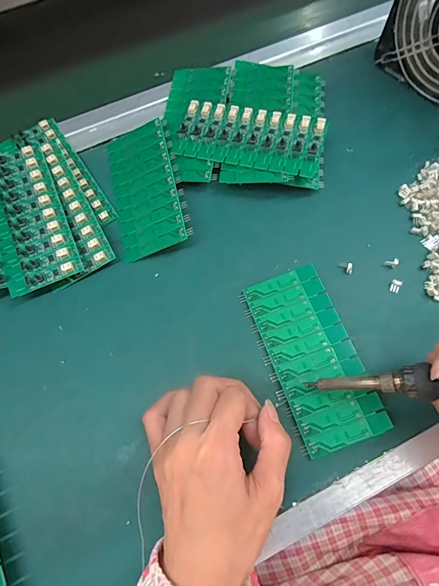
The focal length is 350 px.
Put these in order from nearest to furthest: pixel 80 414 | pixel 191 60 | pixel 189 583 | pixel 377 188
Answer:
pixel 189 583 < pixel 80 414 < pixel 377 188 < pixel 191 60

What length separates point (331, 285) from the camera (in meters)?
0.304

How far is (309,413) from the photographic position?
262 millimetres

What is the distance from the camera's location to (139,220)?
321 millimetres

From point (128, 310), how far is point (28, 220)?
4.74 inches

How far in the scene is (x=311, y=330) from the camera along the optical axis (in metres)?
0.279

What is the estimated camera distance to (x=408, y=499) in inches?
13.41

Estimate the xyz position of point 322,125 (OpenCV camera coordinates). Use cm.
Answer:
(9.3, -15.1, 31.7)

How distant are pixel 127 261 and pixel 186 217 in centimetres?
6.6

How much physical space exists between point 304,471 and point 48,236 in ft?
0.919

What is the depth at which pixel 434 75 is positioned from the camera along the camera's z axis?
13.89 inches

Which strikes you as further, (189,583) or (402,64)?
(402,64)

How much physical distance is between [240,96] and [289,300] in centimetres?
21.9

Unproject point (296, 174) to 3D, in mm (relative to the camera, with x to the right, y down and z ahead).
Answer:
(69, -105, 312)

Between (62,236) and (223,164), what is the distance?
6.26 inches

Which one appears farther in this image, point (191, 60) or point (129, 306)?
point (191, 60)

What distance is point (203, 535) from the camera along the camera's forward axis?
7.62 inches

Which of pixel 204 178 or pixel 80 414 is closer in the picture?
pixel 80 414

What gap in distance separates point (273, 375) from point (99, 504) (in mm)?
155

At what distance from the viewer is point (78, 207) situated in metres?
0.318

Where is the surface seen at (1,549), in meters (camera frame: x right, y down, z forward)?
(-0.146, 0.171, 0.234)

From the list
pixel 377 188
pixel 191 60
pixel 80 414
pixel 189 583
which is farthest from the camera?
pixel 191 60

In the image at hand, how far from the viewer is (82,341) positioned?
291mm
